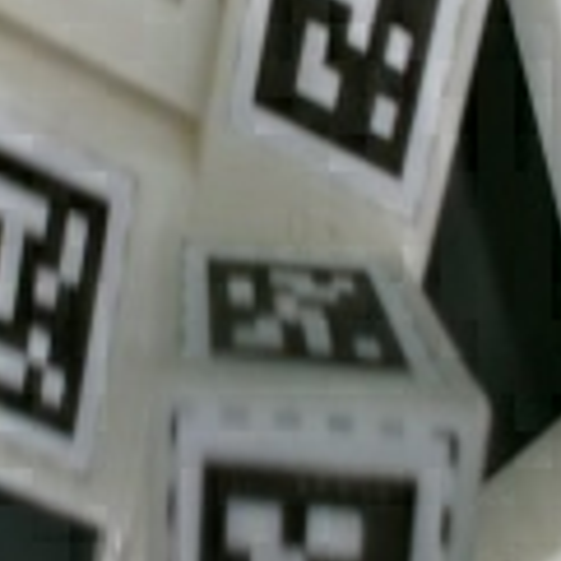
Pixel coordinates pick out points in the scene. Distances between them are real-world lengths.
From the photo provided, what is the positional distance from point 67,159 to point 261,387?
0.04 metres

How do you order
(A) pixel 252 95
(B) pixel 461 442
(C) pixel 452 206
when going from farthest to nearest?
(C) pixel 452 206, (A) pixel 252 95, (B) pixel 461 442

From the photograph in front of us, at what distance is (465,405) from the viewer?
0.07 metres

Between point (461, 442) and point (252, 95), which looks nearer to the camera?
point (461, 442)

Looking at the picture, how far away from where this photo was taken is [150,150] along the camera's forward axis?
0.09 meters

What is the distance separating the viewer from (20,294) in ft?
0.30

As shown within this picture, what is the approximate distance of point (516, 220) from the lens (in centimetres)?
20.3

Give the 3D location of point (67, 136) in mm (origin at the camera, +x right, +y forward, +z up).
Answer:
(-26, 88, 10)

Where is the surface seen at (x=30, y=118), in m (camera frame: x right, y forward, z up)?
(-0.030, 0.087, 0.011)

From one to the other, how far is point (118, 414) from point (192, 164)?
2.1cm

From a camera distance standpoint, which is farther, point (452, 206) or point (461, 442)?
point (452, 206)

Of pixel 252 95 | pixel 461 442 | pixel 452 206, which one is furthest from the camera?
pixel 452 206

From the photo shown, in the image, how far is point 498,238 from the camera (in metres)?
0.20

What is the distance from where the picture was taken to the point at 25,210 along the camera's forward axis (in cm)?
8.9

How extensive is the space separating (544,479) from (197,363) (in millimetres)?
161

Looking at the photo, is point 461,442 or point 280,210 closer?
point 461,442

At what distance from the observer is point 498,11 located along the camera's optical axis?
193mm

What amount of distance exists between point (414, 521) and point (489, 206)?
14.3 cm

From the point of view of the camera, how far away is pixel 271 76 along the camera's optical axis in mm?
89

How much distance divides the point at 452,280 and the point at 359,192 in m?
0.12

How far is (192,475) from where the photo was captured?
65mm

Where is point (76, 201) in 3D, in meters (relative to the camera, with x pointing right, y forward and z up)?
(-0.025, 0.090, 0.006)

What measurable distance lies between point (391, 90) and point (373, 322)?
0.02 meters
